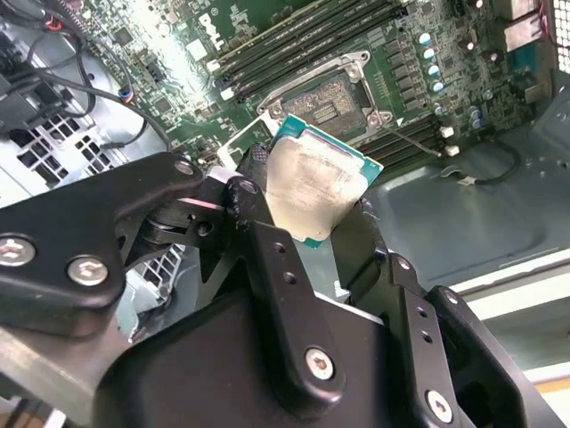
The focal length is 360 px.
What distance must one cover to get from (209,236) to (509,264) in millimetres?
192

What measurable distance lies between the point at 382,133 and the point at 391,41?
77 millimetres

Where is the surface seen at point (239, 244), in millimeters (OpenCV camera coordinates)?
(-11, 8, 92)

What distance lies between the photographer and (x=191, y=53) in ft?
0.92

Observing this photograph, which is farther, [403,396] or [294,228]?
[294,228]

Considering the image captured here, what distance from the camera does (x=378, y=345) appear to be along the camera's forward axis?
0.276ft

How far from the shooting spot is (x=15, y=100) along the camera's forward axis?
0.754 feet

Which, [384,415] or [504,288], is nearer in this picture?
[384,415]

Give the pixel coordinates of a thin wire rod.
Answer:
(411,141)

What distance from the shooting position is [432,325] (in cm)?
9.1

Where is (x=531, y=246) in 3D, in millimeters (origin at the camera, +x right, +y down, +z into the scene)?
(153, 21, 215)

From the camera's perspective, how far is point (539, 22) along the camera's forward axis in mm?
238

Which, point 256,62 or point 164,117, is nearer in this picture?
point 256,62

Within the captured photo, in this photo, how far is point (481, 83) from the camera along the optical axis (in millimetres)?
291

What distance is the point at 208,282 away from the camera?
10.1 cm

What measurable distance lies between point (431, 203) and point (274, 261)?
0.26m

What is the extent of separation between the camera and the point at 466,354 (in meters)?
0.10

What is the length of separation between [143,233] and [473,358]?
0.10m
